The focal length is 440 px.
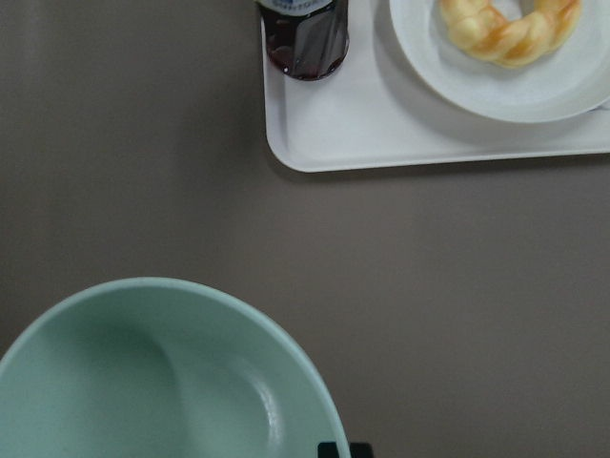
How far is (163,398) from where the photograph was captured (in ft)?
0.614

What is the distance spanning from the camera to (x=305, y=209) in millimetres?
354

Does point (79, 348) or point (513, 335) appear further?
point (513, 335)

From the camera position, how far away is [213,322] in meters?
0.175

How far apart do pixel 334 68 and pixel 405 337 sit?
21.8 cm

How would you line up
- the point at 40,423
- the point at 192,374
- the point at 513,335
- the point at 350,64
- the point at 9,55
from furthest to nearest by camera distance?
the point at 9,55 > the point at 350,64 > the point at 513,335 > the point at 192,374 > the point at 40,423

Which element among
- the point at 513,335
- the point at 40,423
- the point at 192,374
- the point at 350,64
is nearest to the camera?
the point at 40,423

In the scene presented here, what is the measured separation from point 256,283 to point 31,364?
201 millimetres

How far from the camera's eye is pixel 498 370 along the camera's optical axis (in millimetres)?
332

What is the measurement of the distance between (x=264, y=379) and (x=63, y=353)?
78 mm

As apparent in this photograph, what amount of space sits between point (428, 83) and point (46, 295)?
0.354 meters

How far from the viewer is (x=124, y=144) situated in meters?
0.372

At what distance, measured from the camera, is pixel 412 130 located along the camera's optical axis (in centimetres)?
34.8

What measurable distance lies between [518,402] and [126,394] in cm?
28.2

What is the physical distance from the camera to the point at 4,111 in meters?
0.384

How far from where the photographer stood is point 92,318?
16.8 cm

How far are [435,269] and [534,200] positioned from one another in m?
0.093

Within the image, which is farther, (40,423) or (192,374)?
(192,374)

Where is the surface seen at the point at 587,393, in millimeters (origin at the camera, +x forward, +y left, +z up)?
(325, -209, -123)

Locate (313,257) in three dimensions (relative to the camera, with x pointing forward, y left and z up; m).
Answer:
(0.350, -0.005, -0.023)

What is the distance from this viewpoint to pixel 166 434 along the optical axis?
187 mm

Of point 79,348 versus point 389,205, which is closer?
point 79,348

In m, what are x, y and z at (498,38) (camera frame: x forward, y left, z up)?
(0.321, -0.140, 0.138)
